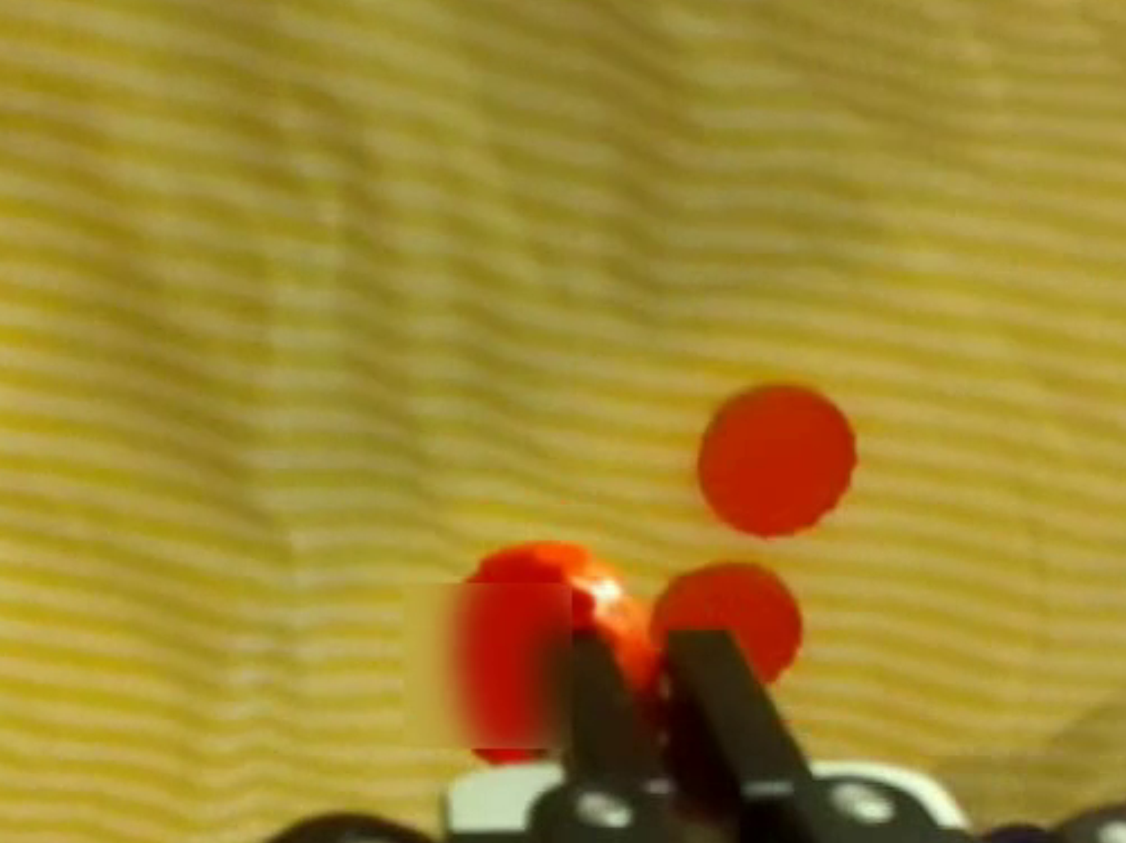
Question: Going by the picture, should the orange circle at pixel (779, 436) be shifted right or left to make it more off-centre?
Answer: right

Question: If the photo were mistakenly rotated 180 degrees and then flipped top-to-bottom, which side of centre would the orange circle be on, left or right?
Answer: left

